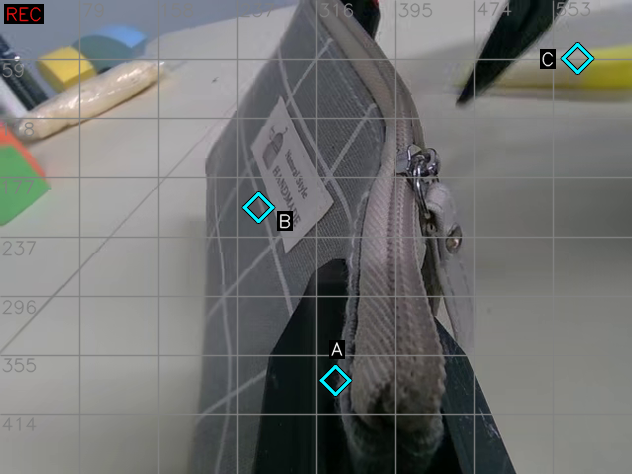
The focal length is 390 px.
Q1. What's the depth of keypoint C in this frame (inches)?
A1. 9.7 inches.

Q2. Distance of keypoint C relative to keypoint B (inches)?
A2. 9.2 inches.

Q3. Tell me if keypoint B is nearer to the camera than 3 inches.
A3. Nope.

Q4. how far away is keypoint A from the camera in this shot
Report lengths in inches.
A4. 2.4 inches.

